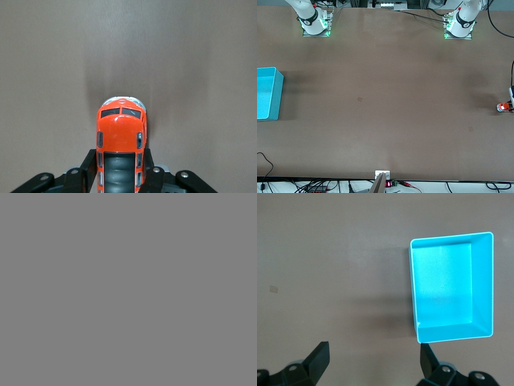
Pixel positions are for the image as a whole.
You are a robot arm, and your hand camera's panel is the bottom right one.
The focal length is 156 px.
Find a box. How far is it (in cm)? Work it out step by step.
Position in the image: (482, 281)
Opposite edges: (411, 291), (493, 285)
Size in pixels = sqrt((493 - 411)^2 + (291 - 285)^2) = 82 px
Physical size ≈ 24.2 cm
Distance = focal length * physical size / size in pixels = 156 * 24.2 / 82 = 46.0 cm
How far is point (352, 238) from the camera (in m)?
0.54
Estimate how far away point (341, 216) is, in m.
0.53
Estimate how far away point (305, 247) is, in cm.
54.1
